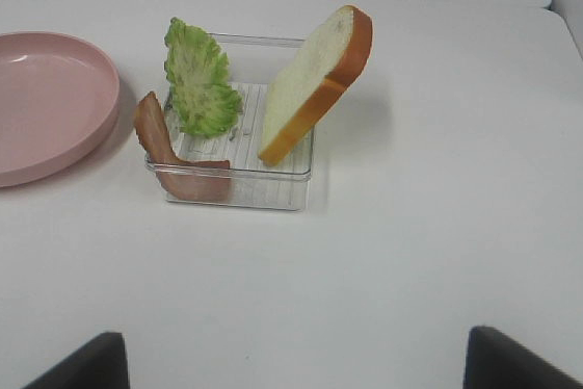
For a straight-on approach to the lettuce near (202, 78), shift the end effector 8 centimeters left and 3 centimeters up.
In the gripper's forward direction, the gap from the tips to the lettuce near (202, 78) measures 42 centimeters.
